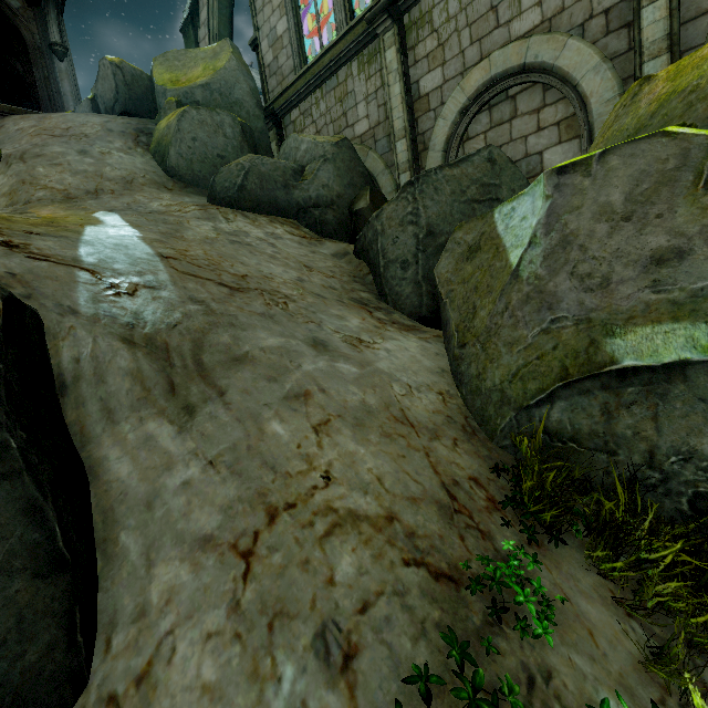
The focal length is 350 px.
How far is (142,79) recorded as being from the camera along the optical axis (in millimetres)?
11641

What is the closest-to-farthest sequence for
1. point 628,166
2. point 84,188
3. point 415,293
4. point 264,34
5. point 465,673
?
point 465,673 → point 628,166 → point 415,293 → point 84,188 → point 264,34

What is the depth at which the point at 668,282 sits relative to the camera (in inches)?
99.8

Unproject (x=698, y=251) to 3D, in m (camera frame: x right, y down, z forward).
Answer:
(2.40, -0.71, 2.46)

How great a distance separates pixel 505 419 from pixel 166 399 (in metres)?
2.71

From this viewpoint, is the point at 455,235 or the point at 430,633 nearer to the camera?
the point at 430,633

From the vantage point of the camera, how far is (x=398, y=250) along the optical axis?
18.5 feet

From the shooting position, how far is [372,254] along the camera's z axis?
21.0ft

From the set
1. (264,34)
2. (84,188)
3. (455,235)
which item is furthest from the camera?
(264,34)

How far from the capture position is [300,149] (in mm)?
9523

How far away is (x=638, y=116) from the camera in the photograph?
4.03 m

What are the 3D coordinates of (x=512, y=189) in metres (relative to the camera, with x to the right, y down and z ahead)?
(2.55, -2.64, 5.70)

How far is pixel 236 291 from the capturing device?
3998 millimetres

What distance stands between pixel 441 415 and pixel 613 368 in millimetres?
1326

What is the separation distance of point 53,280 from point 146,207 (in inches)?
183

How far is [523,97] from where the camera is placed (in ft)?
24.0

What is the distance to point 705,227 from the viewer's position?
2.46 meters

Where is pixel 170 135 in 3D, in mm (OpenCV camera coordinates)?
(-4647, -5545, 8984)

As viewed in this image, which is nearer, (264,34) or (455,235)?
(455,235)

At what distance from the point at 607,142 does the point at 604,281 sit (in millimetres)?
2987

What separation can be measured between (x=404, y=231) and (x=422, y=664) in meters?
5.22

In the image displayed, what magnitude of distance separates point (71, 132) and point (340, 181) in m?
7.12

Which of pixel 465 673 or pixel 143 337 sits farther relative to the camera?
pixel 143 337
